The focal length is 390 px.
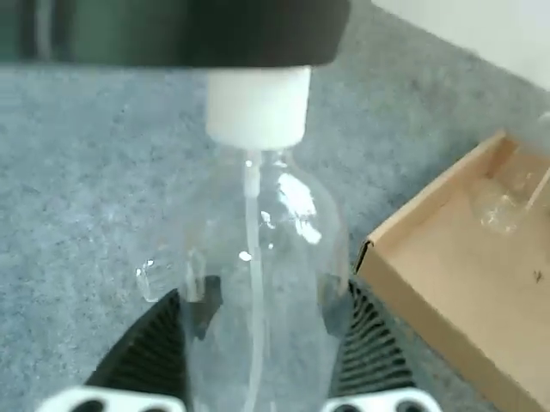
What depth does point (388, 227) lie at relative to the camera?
0.765 ft

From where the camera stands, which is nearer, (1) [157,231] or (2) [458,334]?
(2) [458,334]

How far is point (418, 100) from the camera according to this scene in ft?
1.23

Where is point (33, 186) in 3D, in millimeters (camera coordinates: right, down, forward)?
(-188, -15, 292)

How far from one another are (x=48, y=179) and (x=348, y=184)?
231 mm

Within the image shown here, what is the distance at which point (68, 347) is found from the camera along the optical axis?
22.0 centimetres

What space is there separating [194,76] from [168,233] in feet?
0.62

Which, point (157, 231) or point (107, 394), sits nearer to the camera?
point (107, 394)

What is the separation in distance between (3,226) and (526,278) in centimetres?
35.7

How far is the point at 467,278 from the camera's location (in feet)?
0.84

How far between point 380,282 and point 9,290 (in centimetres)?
22.7

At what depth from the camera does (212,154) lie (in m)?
0.32

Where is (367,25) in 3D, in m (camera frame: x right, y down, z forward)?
(0.099, -0.217, 0.465)

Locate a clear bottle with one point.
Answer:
(259,249)

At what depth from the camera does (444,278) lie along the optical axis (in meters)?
0.26

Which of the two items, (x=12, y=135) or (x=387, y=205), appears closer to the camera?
(x=387, y=205)

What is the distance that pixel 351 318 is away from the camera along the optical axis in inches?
4.12

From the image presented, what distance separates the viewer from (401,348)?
0.09 metres
